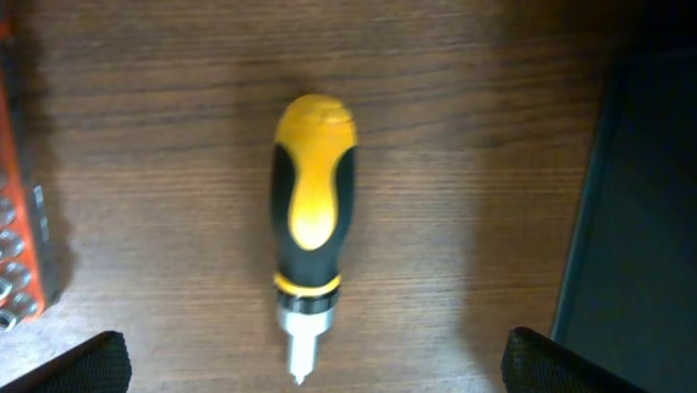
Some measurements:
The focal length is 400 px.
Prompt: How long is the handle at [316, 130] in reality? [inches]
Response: 2.7

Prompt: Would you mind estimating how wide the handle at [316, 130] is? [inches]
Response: 1.0

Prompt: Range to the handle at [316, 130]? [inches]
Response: 4.7

